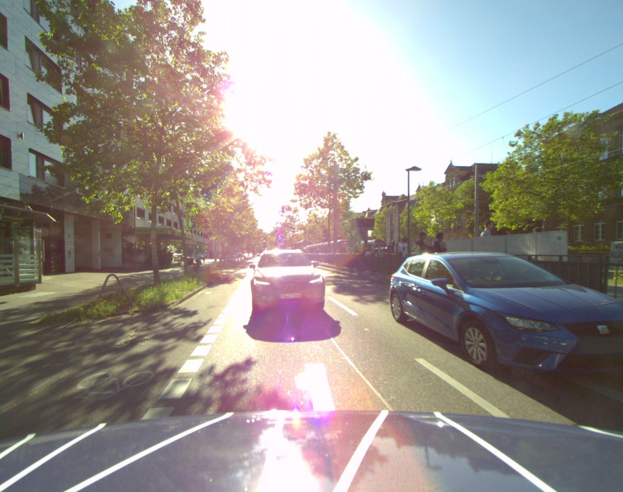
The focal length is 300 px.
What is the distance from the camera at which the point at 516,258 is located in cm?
765

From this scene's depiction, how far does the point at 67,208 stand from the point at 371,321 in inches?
829

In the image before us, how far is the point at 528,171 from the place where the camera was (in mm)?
31215

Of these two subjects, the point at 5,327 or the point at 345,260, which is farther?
the point at 345,260

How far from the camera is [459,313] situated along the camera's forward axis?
4303mm

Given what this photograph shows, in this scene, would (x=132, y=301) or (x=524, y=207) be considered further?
(x=524, y=207)

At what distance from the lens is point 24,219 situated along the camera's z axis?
44.5 feet

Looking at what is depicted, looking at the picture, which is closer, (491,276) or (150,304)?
(491,276)

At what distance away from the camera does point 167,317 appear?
799 cm

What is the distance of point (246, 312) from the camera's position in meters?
8.46

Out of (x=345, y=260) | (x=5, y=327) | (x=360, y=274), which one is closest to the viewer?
(x=5, y=327)

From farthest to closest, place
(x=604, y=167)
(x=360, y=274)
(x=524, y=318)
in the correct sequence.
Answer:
(x=604, y=167), (x=360, y=274), (x=524, y=318)

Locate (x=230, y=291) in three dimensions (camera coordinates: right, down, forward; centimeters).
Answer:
(-368, 204, 1308)

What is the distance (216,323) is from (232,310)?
1576 mm

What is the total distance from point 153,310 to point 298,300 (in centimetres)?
421

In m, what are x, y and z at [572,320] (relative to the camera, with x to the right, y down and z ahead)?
(3.02, 0.89, 3.80)

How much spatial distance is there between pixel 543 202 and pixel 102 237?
43779 mm

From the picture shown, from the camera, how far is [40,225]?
52.5ft

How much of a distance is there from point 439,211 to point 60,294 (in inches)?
1191

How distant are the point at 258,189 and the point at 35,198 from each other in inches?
527

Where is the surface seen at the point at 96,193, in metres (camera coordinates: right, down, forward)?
(-10.58, -2.58, 13.90)

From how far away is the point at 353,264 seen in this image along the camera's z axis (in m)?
19.7

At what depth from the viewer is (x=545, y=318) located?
3.85m
